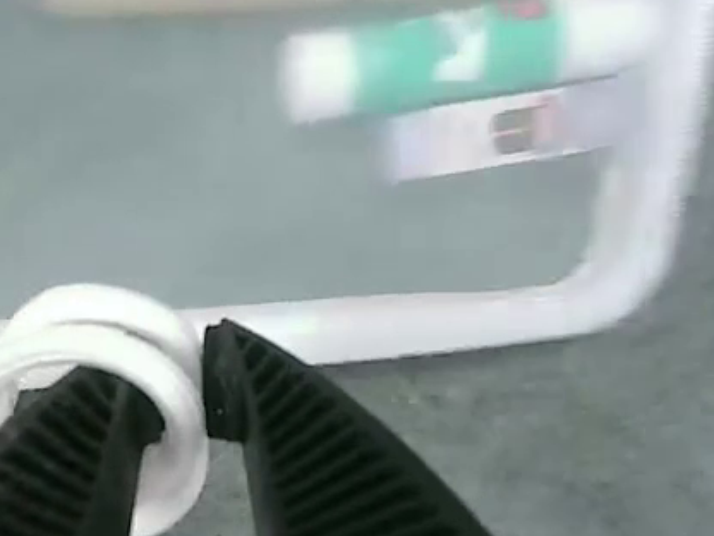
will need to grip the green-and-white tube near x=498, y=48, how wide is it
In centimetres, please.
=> Around 2.1 cm across.
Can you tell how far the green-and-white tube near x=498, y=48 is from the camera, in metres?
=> The green-and-white tube near x=498, y=48 sits about 0.186 m away.
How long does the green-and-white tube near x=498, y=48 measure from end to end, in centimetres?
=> About 9.2 cm.
